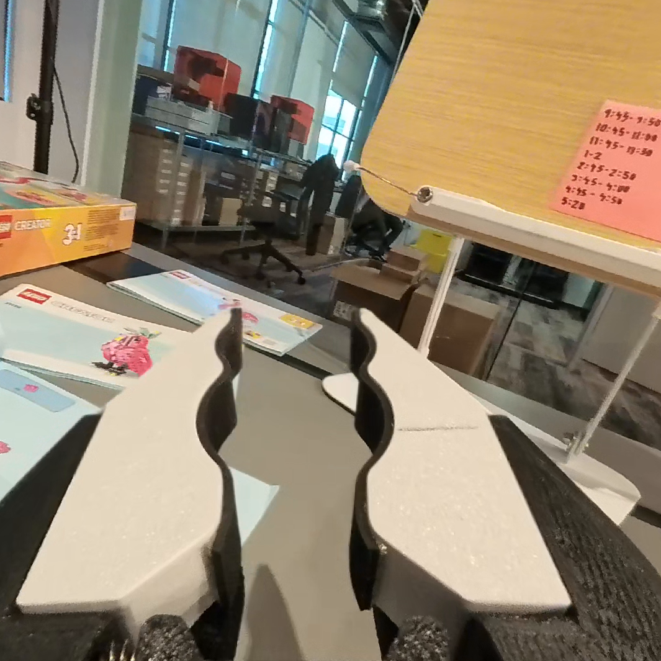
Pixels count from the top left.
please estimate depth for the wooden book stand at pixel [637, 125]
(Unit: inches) Roughly 14 in from the viewpoint.
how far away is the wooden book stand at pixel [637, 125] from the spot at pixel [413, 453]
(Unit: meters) Roughly 0.35 m.
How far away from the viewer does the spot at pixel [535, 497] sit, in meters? It's 0.08 m away.
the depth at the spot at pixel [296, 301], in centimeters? Estimated at 345 cm.
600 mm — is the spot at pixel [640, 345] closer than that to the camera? Yes
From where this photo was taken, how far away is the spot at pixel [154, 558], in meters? It's 0.07 m away.
